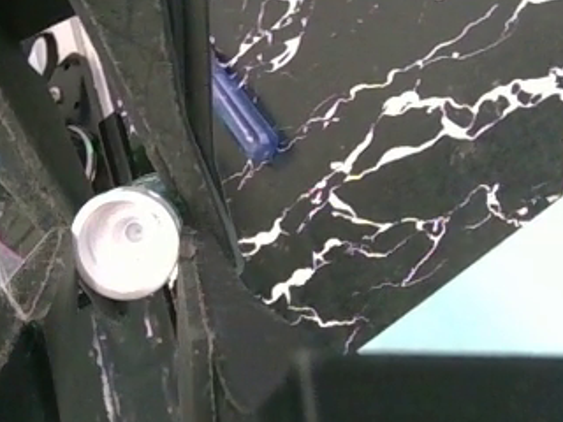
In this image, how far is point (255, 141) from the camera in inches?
18.09

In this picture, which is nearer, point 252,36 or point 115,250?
point 115,250

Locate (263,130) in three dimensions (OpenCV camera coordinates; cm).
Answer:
(-1.2, -4.9, 46.2)

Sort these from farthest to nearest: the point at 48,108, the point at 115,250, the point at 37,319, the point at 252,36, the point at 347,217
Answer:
the point at 252,36, the point at 347,217, the point at 48,108, the point at 115,250, the point at 37,319

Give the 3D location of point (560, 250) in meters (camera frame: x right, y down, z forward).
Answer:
(0.124, 0.017, 0.368)

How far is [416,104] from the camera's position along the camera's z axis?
1.393 feet

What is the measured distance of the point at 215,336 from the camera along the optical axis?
0.091m

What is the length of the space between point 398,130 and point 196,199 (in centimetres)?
28.7

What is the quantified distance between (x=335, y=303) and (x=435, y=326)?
2.29 inches

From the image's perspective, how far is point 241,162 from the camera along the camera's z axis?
48.1cm

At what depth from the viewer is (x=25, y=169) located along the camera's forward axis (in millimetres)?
144

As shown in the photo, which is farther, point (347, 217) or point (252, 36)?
point (252, 36)

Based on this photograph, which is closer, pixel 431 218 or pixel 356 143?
pixel 431 218

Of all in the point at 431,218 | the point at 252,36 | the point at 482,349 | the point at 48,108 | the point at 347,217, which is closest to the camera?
the point at 48,108

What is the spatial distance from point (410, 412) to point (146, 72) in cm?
11.6

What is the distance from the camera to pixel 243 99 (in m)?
0.476

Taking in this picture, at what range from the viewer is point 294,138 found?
463 mm

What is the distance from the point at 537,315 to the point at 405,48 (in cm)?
15.9

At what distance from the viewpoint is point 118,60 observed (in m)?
0.139

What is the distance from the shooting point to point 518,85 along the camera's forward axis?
1.298 feet

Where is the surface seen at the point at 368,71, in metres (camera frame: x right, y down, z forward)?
(0.048, -0.080, 0.444)

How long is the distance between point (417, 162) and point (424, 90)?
4.0 cm

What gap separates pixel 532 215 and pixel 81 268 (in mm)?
288
